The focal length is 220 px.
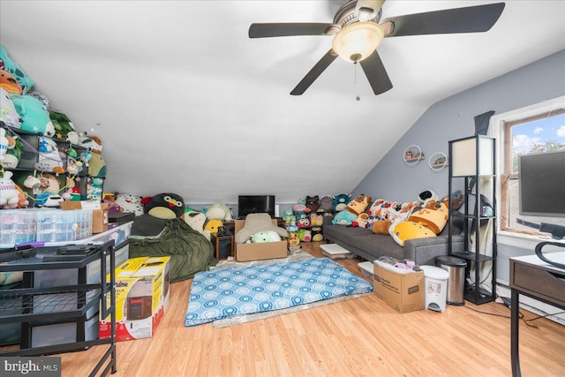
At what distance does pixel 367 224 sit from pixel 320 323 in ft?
7.51

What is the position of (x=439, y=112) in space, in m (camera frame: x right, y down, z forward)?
(2.13, -1.03, 3.01)

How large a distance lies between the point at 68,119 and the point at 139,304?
214 centimetres

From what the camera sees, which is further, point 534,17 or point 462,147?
point 462,147

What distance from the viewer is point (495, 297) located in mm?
2246

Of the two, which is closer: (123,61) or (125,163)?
(123,61)

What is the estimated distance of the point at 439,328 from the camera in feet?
5.89

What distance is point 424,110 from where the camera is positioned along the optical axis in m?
3.23

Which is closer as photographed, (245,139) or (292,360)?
(292,360)

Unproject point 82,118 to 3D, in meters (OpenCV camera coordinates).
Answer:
(-2.32, -0.81, 2.58)

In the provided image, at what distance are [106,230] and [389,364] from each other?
237 centimetres

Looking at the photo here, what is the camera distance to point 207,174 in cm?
374

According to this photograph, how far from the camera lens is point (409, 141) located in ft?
11.5

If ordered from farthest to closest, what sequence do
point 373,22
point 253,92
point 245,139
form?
point 245,139, point 253,92, point 373,22

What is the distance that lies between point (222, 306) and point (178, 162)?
2.29 metres

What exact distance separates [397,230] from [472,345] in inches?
48.3

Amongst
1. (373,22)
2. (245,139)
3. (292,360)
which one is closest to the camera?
(373,22)

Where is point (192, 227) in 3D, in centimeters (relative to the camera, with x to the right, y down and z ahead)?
(-151, 65, 373)

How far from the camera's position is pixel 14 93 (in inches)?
72.5

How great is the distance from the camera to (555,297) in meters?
1.08

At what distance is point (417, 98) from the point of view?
9.48 ft

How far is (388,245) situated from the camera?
272 cm

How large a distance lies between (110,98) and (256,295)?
261 centimetres
